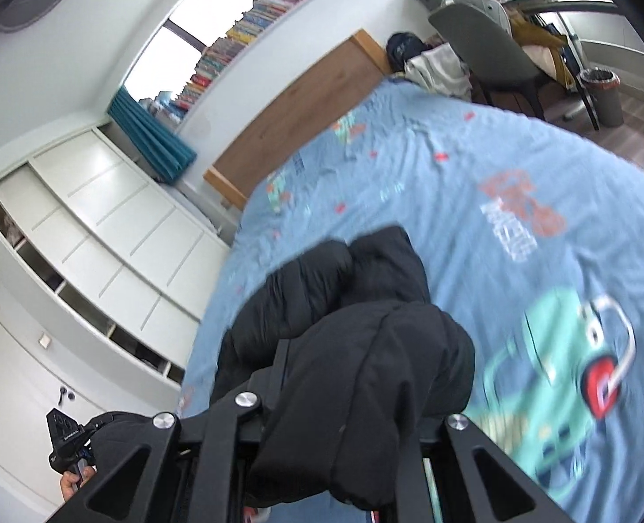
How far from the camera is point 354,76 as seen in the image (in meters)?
1.417

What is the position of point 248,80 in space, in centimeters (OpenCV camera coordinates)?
(-47.4, -123.4, 149.1)

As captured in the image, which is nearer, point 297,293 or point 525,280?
point 525,280

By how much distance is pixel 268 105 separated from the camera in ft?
5.159

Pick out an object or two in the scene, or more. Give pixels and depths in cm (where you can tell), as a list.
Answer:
- bin [602,94]
- grey chair [487,45]
- bed cover [514,191]: 36.6 cm

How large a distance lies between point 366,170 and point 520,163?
0.589 metres

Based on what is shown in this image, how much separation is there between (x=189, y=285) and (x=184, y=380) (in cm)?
81.9

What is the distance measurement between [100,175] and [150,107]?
697 millimetres

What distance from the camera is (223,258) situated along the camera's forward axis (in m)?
1.959

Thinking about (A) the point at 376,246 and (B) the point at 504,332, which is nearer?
(B) the point at 504,332

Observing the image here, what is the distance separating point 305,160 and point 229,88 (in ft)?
2.690

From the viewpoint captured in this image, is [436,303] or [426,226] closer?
[436,303]

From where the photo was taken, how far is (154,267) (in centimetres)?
141.4

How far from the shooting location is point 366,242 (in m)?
0.454

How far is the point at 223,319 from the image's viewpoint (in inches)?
38.29

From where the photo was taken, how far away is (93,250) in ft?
3.688

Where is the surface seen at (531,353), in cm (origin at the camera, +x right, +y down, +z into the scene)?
(22.4, 9.3, 21.2)

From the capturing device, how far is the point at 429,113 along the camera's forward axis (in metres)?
0.898
